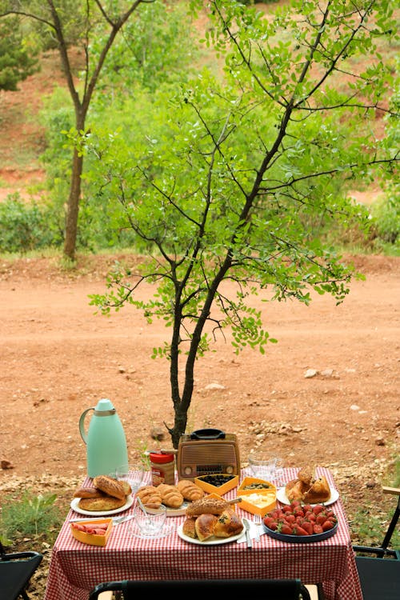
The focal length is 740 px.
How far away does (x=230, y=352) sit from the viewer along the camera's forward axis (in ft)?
28.1

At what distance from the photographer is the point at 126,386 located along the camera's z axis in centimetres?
747

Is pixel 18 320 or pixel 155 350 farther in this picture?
pixel 18 320

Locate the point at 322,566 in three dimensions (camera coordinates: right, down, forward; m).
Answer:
(0.41, 0.91, 2.50)

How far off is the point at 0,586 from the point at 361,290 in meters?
8.96

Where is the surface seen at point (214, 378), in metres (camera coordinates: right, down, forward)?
(0.15, 0.81, 7.66)

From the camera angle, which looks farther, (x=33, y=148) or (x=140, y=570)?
(x=33, y=148)

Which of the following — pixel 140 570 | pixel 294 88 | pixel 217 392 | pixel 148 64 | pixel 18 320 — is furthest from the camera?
pixel 148 64

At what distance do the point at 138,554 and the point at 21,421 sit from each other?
4319 millimetres

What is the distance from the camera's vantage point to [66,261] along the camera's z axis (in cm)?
1193

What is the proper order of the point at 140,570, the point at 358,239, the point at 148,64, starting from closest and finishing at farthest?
the point at 140,570 < the point at 358,239 < the point at 148,64

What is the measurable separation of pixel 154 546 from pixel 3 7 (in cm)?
2492

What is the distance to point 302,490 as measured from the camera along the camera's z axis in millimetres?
2875

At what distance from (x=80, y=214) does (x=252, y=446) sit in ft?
29.6

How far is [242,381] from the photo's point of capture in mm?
7516

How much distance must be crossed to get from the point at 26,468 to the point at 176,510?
128 inches

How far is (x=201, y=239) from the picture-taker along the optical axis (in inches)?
160

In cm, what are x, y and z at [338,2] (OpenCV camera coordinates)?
(69, -147, 364)

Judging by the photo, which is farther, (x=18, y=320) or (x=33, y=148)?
(x=33, y=148)

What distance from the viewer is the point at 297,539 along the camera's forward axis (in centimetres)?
248

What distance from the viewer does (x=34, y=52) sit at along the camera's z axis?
95.2 ft

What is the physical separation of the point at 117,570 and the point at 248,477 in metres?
0.74

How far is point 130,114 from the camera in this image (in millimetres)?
14344
